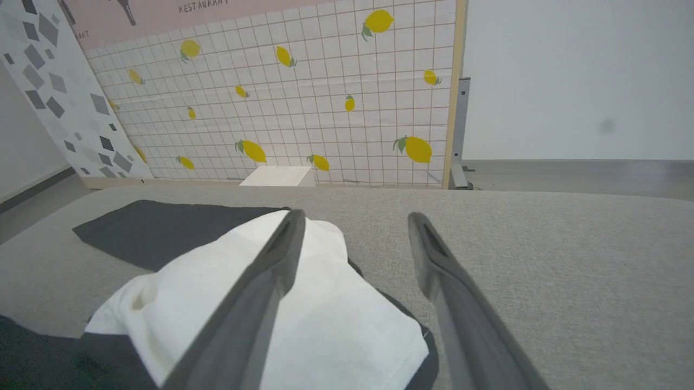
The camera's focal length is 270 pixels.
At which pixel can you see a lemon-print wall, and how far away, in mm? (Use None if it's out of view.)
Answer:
(304,97), 828 millimetres
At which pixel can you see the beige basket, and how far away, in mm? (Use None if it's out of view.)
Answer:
None
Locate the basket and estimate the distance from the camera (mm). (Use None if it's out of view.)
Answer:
None
